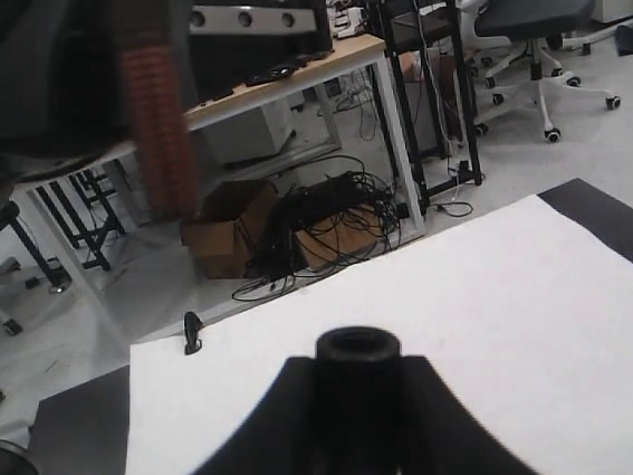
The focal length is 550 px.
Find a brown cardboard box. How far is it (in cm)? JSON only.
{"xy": [221, 237], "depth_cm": 210.0}
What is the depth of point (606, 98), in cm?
256.4
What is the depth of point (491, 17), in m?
2.467
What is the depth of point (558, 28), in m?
2.289
